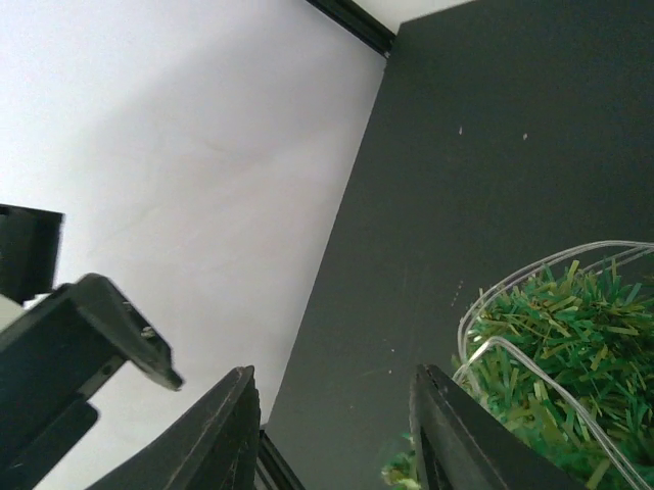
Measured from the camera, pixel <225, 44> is 21.8 in away.
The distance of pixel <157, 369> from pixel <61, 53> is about 17.9 in.
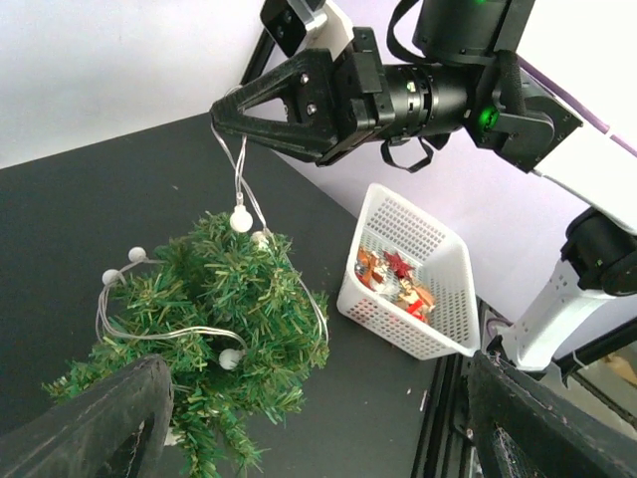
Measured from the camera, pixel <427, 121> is 11.8 in away.
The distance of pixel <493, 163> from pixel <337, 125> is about 26.1 in.
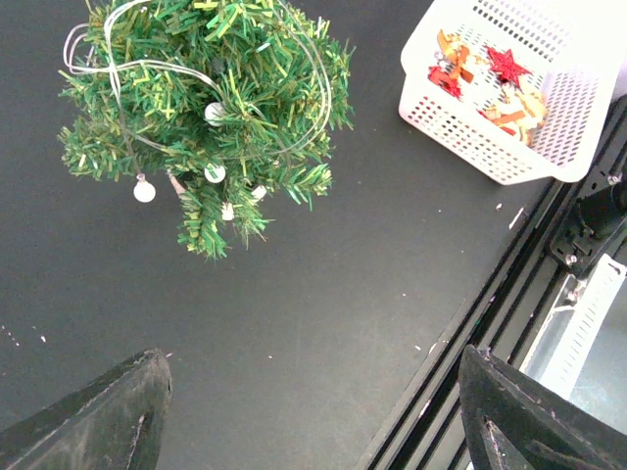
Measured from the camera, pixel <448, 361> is 17.7 in away.
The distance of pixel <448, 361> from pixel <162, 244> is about 13.8 in.
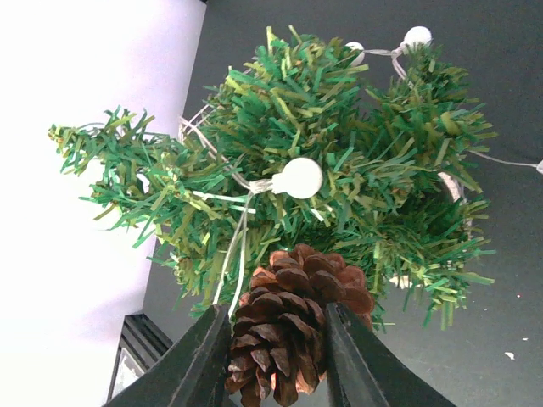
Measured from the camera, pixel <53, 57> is 21.9 in away.
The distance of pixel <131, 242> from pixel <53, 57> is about 14.7 in.
